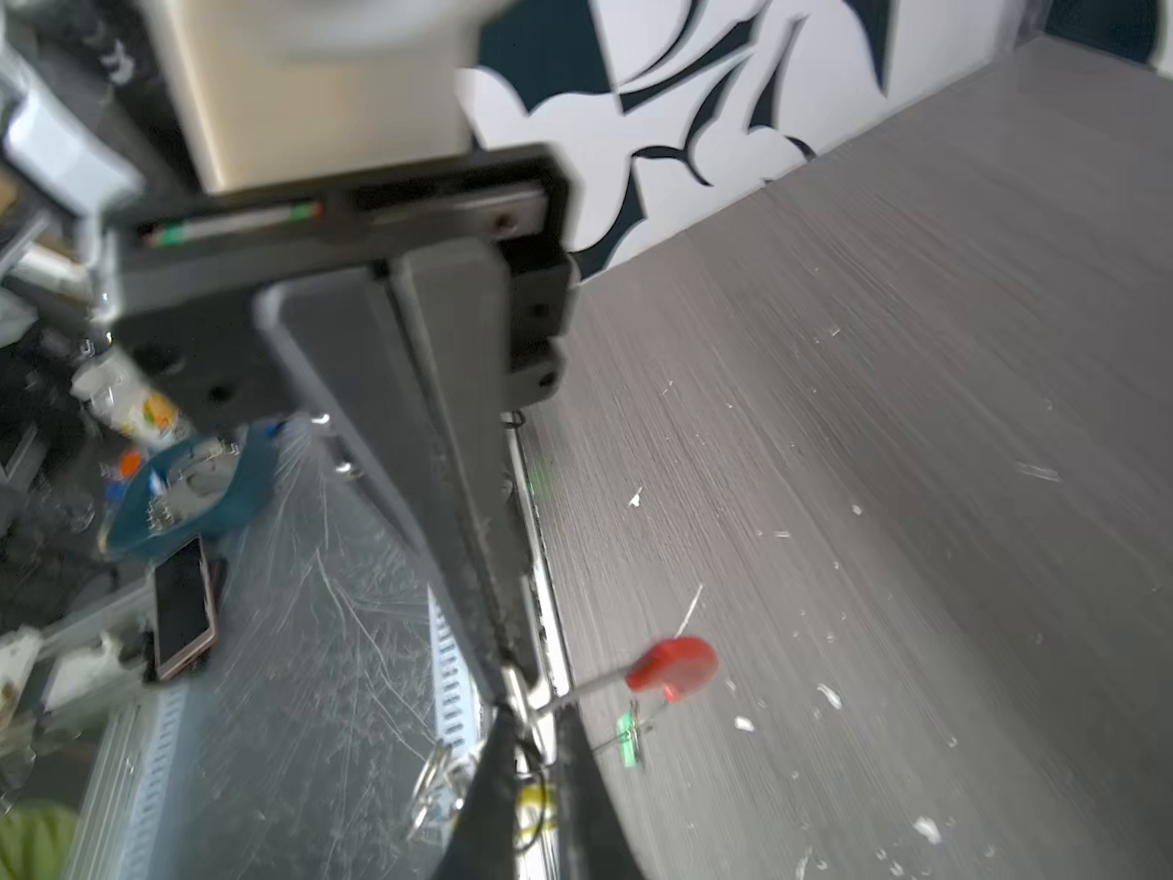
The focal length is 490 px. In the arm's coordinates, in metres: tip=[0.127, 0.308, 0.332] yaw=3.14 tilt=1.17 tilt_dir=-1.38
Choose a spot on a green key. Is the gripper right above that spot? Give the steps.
Green key: at (626, 735)
Spot straight below the gripper: (533, 727)
Error right in the picture ~ -0.062 m (measured parallel to the ground, though from here the point appears right of the landing spot)
Error up in the picture ~ 0.048 m
Picture right, in the arm's axes = (cos(yaw), sin(yaw)) = (cos(3.14), sin(3.14)) = (-1.000, 0.002)
Picture up, in the arm's axes = (-sin(yaw), cos(yaw)) = (-0.002, -1.000)
Move = error right * picture right + error up * picture up = -0.062 * (-1.000, 0.002) + 0.048 * (-0.002, -1.000) = (0.062, -0.048) m
New position = tip + move = (0.127, 0.308) + (0.062, -0.048) = (0.189, 0.260) m
Distance to move = sqrt(0.062**2 + (-0.048)**2) = 0.078 m
Lined up (within 0.02 m)? 0.078 >= 0.02, so no
